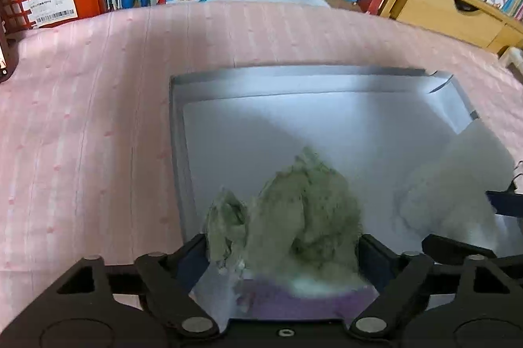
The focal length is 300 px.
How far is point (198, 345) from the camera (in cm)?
5.2
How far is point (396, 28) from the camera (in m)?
0.359
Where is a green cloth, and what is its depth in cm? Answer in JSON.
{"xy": [297, 235], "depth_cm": 11.9}
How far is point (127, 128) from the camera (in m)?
0.201
